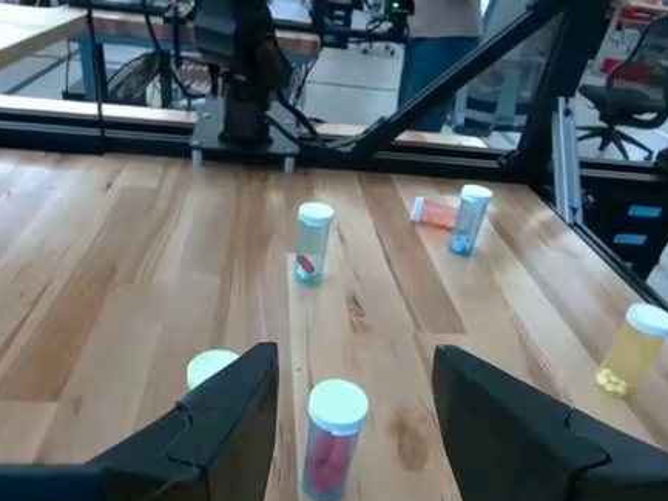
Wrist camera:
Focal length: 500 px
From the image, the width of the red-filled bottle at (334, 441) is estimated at 22 millimetres.
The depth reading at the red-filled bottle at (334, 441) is 218 millimetres.
